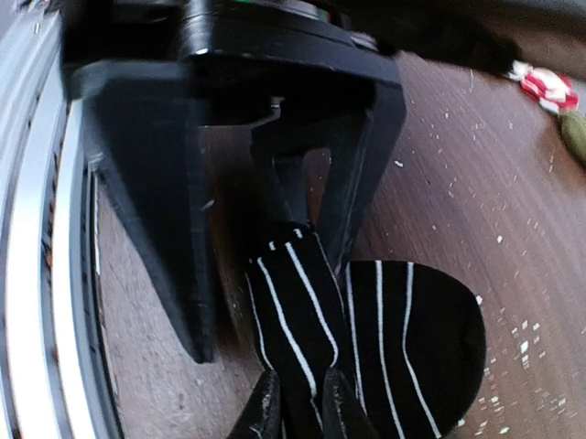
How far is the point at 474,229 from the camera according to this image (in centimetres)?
14.8

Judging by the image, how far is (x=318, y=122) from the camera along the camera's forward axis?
3.94 inches

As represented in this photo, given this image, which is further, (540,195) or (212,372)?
(540,195)

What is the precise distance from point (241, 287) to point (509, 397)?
138mm

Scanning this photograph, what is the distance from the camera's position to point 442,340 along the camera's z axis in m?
0.11

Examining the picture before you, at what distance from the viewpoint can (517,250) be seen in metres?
0.15

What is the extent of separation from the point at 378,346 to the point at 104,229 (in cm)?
12.5

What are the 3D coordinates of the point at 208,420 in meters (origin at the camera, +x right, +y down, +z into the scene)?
(-0.032, 0.074, 0.093)

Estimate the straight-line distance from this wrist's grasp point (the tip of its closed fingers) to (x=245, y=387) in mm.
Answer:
24

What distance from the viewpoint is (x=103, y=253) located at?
11.6 centimetres

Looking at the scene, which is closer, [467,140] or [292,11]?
[292,11]

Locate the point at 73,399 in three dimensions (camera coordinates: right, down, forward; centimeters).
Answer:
(-8.8, 7.2, 8.6)

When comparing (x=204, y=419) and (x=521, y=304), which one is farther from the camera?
(x=521, y=304)

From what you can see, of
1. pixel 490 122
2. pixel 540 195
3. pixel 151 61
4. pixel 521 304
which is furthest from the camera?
pixel 490 122

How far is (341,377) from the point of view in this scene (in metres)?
0.09

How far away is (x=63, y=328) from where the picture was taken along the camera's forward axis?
0.10 meters

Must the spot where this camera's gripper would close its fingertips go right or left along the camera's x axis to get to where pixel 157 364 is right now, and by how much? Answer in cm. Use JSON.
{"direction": "left", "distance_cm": 5.4}

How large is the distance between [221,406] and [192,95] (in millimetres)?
102

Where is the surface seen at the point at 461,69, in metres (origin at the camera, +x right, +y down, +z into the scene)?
(0.144, -0.130, 0.227)

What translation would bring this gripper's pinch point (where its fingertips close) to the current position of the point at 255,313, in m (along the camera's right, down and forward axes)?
(-0.017, -0.019, 0.020)

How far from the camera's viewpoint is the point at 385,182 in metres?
0.15

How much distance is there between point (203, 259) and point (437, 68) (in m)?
0.24

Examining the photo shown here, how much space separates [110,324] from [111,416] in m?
0.04

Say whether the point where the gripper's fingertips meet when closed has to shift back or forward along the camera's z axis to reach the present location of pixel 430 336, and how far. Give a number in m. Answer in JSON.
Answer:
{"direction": "forward", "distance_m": 0.021}

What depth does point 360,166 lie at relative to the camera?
9.0 cm

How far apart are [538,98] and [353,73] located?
11.41 inches

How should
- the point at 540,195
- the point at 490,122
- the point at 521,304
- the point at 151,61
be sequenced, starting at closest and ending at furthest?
the point at 151,61 → the point at 521,304 → the point at 540,195 → the point at 490,122
